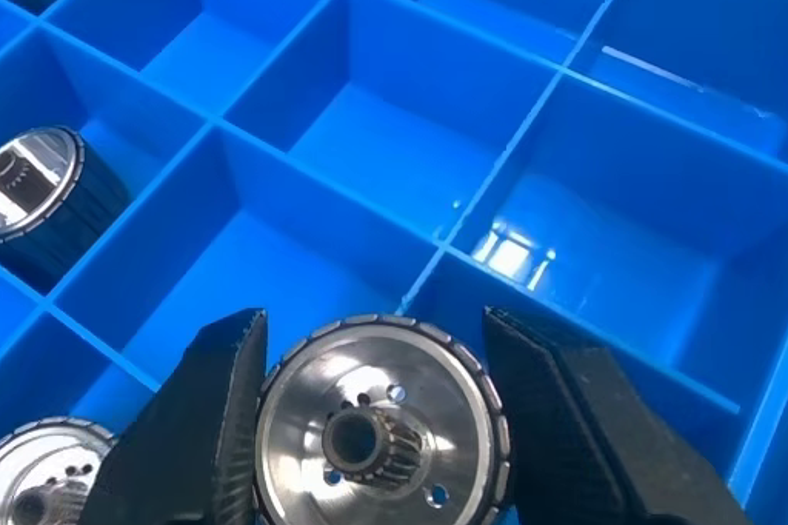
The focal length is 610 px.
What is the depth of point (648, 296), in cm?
13.8
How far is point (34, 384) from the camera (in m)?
0.123
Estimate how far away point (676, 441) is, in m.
0.067
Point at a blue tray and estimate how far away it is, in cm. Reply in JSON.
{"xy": [427, 111], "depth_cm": 16.2}
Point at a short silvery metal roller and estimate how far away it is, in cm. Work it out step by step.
Position in the image: (382, 444)
Endpoints: (257, 454), (510, 454)
Size in pixels = 510 − 257 = 253 px
Physical size ≈ 3.7 cm
Distance from the camera = focal length × physical size ÷ size in pixels = 610 × 3.7 ÷ 253 = 8.9 cm
